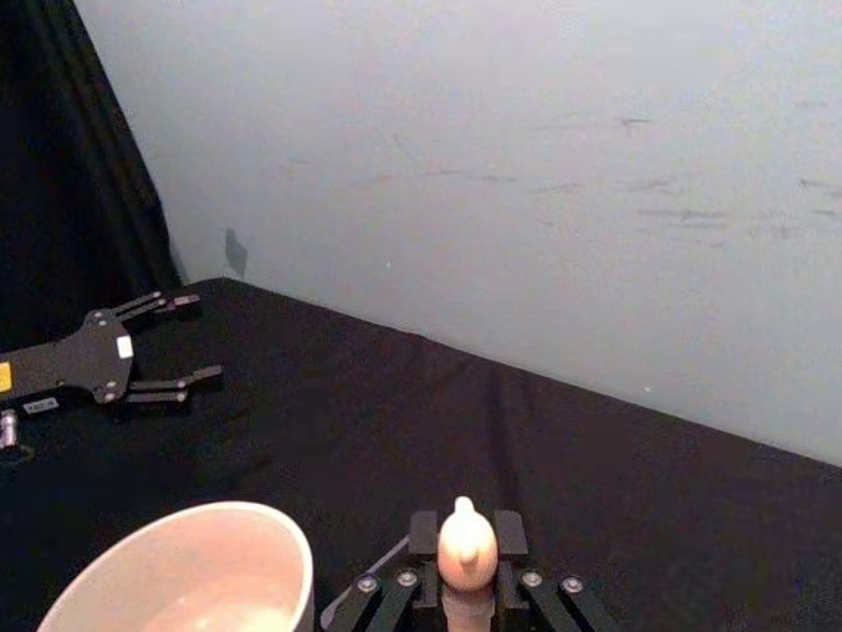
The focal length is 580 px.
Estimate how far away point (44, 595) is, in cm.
37.7
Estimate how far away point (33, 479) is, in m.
0.495
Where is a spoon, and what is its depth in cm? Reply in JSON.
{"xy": [465, 541], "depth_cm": 14.1}
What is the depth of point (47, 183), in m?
0.869
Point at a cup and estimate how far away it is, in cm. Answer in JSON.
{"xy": [118, 595], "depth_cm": 30.7}
